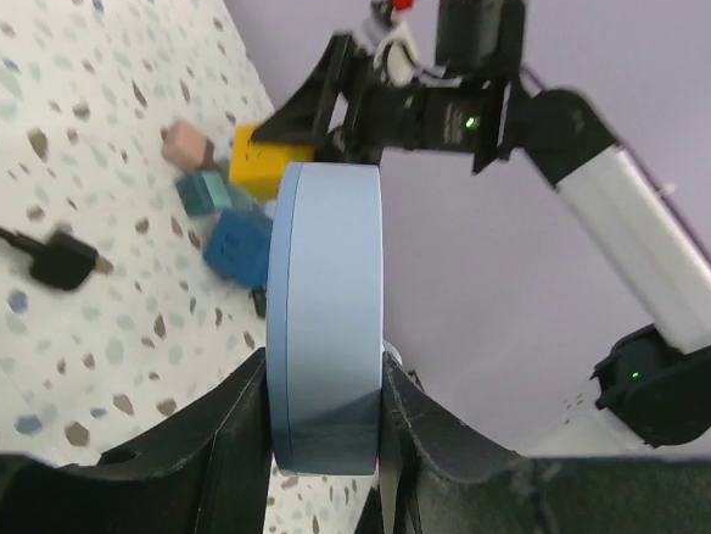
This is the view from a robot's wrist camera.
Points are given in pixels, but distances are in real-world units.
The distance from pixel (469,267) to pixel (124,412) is 543 millimeters.
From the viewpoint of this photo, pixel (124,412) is 354 millimeters away.
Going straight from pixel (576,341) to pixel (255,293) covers 516 millimeters.
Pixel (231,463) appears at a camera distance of 86 millimeters.
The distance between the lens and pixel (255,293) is 533 millimeters.
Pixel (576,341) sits 745 millimeters from the camera.
